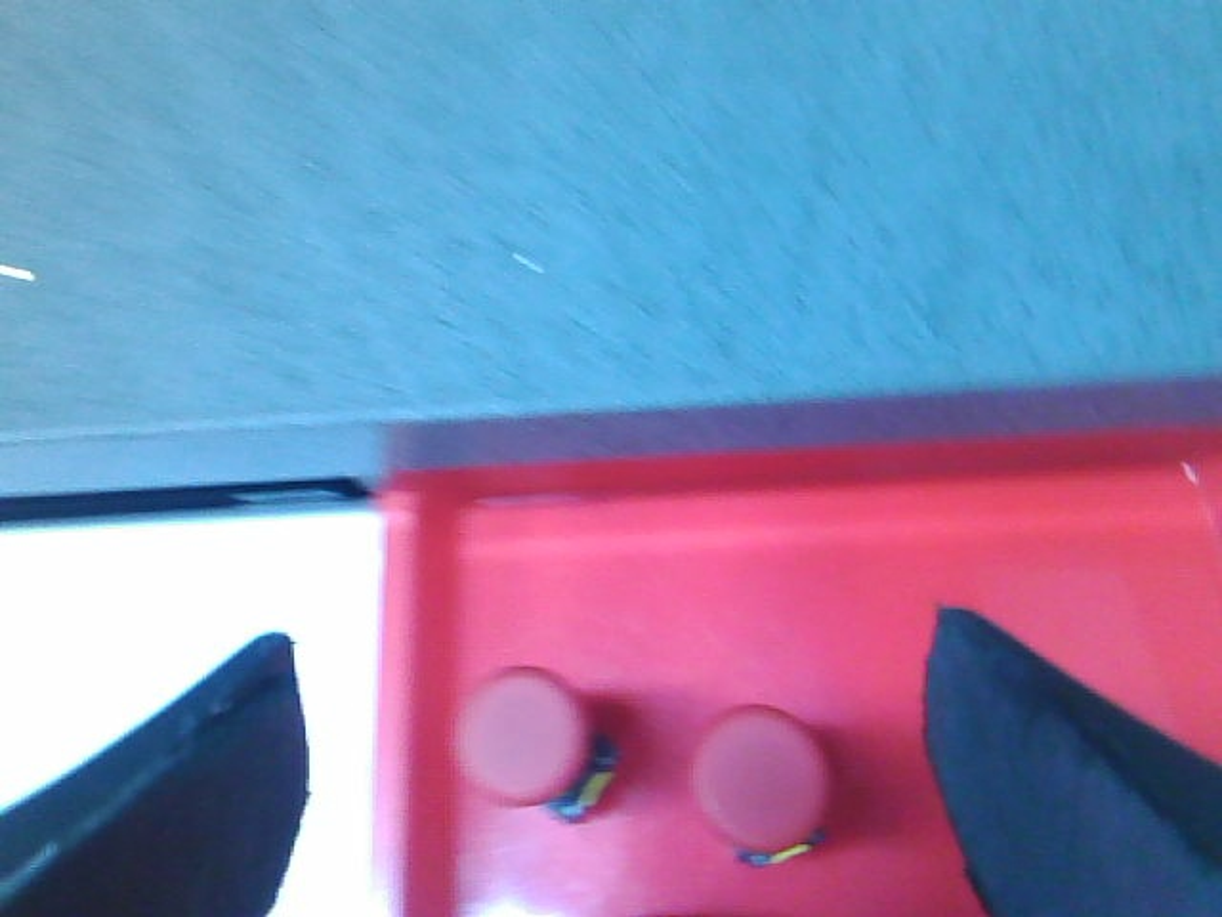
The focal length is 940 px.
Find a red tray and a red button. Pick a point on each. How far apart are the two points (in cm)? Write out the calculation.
Red tray: at (684, 587), depth ≈ 35.3 cm
Red button: at (760, 774), depth ≈ 25.5 cm
Offset in the image plane ≈ 3.7 cm
Depth offset = 35.3 − 25.5 = 9.8 cm
Total distance = √(offset in the image plane² + depth offset²) = √(3.7² + 9.8²) = 10.5 cm
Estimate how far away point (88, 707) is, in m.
0.355
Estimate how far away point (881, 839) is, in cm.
31.4
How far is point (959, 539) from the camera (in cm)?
35.1
